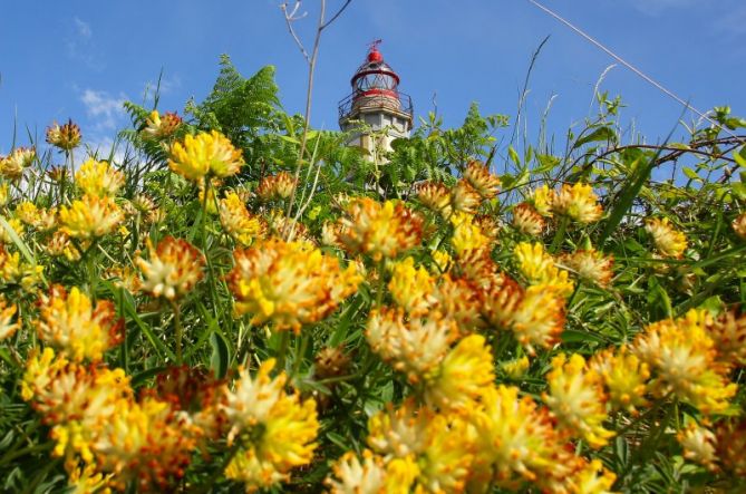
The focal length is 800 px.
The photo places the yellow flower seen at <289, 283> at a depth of 23.9cm.
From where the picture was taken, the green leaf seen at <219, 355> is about 28.6cm away.
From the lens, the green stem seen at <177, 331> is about 27.0cm away.
